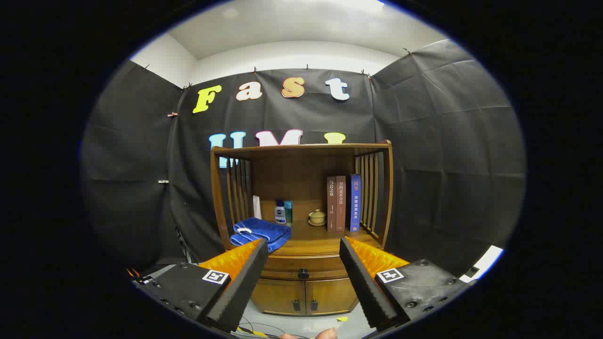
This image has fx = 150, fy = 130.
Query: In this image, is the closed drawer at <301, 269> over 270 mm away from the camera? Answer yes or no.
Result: Yes
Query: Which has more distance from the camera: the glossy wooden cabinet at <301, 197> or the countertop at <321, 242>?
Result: The glossy wooden cabinet
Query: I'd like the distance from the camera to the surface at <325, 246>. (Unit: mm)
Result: 493 mm
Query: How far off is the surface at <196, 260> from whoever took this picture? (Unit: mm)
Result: 1046 mm
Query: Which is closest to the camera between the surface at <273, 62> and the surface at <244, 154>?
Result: The surface at <244, 154>
